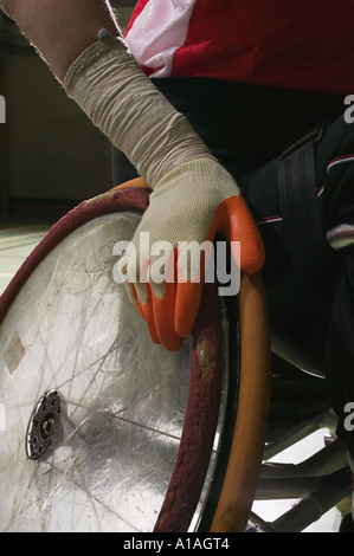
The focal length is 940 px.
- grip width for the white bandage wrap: 0.075 metres
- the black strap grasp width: 0.039 metres
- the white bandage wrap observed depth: 1.008 metres
